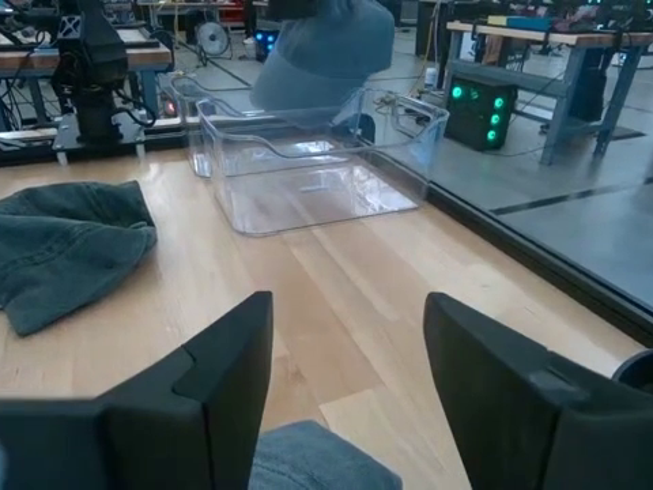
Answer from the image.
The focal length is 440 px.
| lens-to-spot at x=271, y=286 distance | 15 inches. |
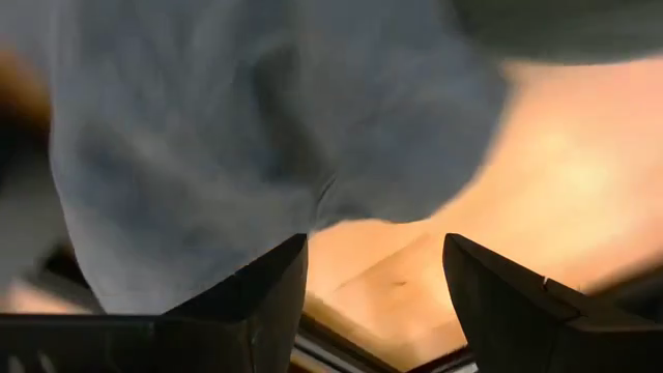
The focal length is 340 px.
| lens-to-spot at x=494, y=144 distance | 7 inches. |
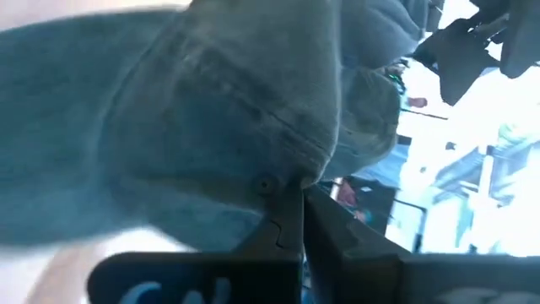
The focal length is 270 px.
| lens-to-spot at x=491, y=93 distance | 128 inches. |
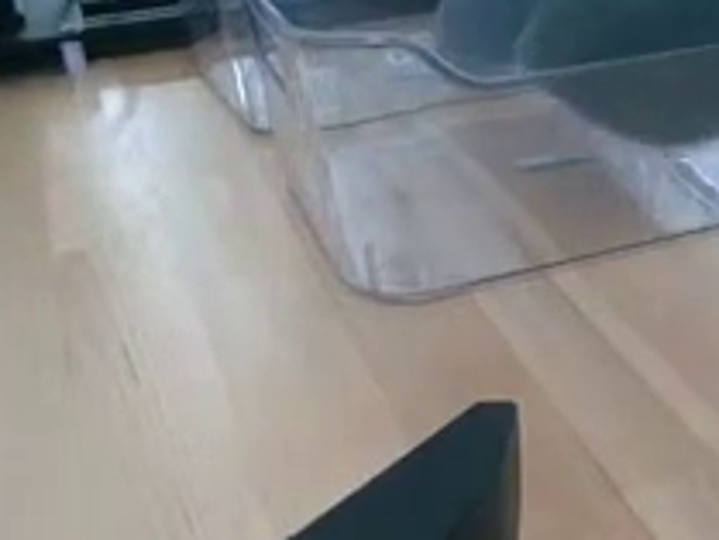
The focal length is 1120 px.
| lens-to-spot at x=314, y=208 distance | 18 inches. |
